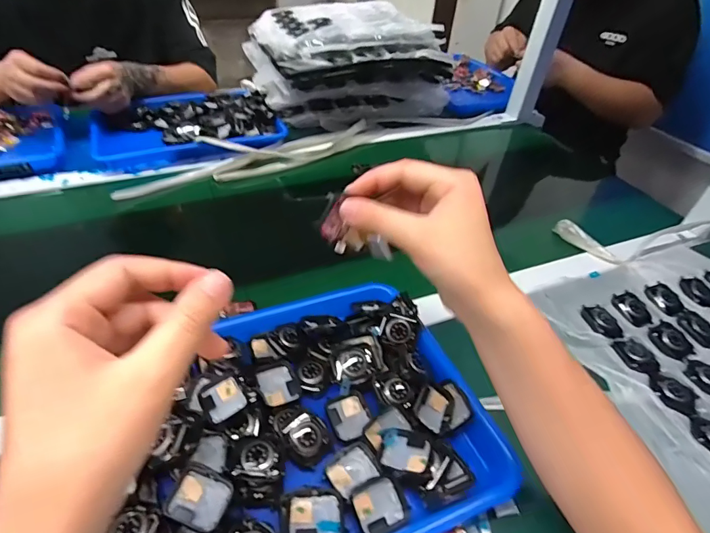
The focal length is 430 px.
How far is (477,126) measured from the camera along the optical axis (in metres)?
0.896

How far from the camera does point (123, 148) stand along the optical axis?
0.726 meters

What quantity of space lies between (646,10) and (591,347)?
37.30 inches

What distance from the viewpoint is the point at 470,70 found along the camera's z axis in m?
1.081

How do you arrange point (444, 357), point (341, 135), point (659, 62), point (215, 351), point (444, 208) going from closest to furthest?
point (215, 351)
point (444, 208)
point (444, 357)
point (341, 135)
point (659, 62)

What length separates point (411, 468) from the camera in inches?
13.31

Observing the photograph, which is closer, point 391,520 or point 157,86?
point 391,520

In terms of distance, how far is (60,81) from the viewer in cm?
71.8

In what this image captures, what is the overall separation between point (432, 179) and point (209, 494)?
27.5cm

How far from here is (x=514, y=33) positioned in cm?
104.2

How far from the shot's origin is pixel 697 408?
42.4cm

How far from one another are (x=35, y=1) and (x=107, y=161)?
0.482m

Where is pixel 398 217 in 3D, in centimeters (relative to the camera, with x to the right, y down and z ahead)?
(2.7, -3.1, 27.5)

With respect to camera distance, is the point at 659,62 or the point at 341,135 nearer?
the point at 341,135

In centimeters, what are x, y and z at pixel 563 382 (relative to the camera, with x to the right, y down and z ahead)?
(13.1, 7.4, 27.3)

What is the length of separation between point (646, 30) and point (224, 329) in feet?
3.859

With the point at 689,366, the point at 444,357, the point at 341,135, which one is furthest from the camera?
the point at 341,135

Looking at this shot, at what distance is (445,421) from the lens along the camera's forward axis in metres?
0.379

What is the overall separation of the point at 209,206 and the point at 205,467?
2.677ft

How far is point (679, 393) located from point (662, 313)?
109mm

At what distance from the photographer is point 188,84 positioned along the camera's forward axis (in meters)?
0.938

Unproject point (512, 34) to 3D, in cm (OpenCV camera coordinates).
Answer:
(37.6, -55.5, 104.7)

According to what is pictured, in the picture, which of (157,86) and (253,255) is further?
(253,255)
